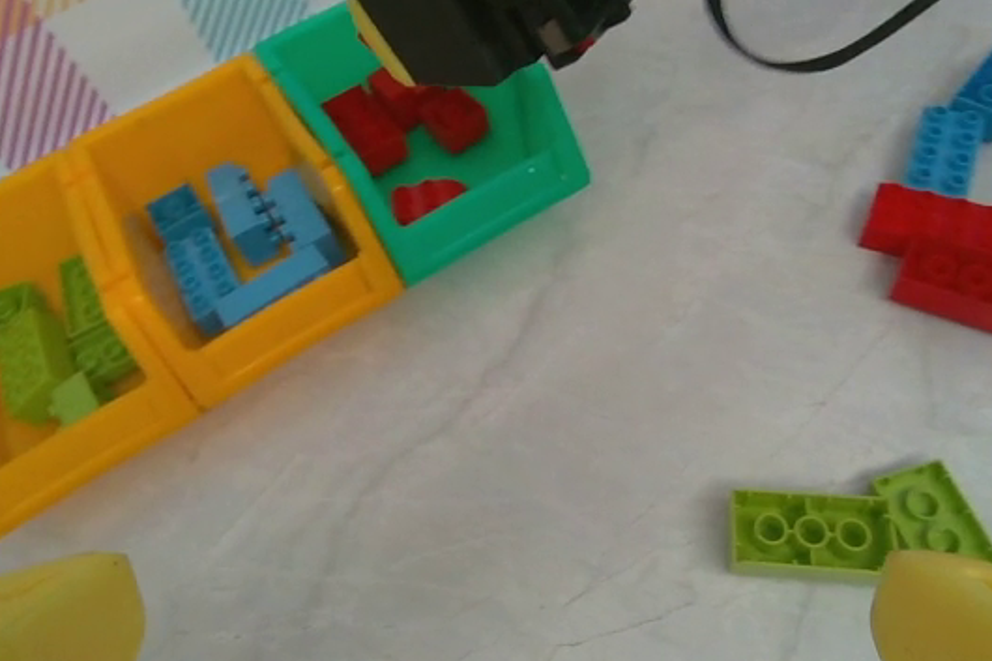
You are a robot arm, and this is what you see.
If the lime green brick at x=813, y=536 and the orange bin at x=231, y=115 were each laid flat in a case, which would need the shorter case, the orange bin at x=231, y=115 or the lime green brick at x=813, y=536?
the lime green brick
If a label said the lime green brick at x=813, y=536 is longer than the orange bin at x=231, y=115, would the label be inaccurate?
yes
